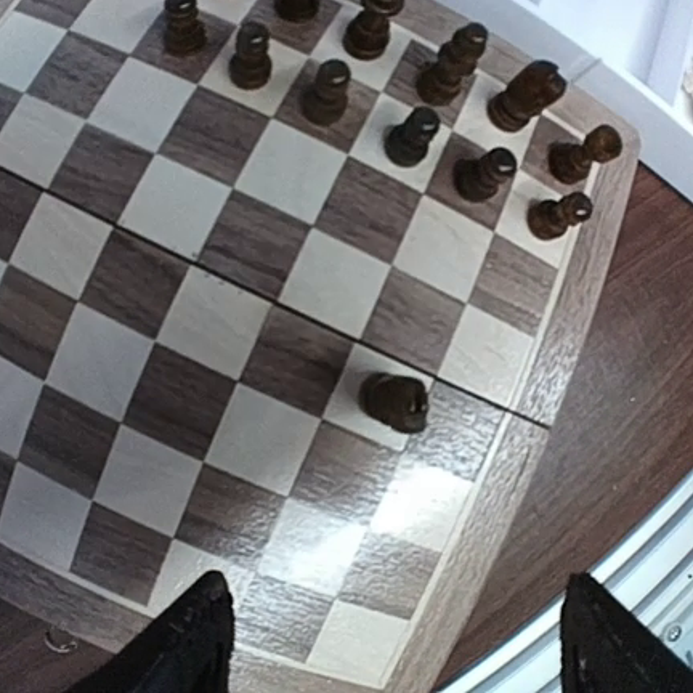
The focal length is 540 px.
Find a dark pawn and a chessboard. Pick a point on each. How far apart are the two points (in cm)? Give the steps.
Dark pawn: pixel (395, 400), depth ≈ 15.3 cm
Chessboard: pixel (145, 279), depth ≈ 16.5 cm
Offset across the image ≈ 9.0 cm
Depth offset = 16.5 − 15.3 = 1.2 cm
Total distance = √(offset across the image² + depth offset²) = √(9.0² + 1.2²) = 9.1 cm
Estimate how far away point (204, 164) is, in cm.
17.2
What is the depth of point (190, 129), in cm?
17.1
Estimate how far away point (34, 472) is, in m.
0.152
